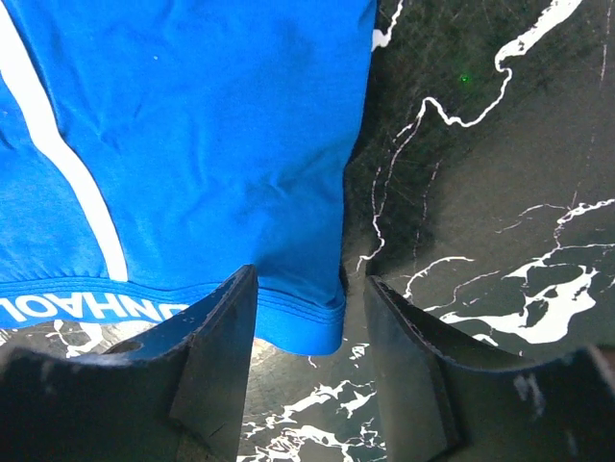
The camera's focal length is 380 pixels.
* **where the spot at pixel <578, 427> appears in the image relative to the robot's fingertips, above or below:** below
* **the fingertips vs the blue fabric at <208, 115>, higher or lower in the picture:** lower
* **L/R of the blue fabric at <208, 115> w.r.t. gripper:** left
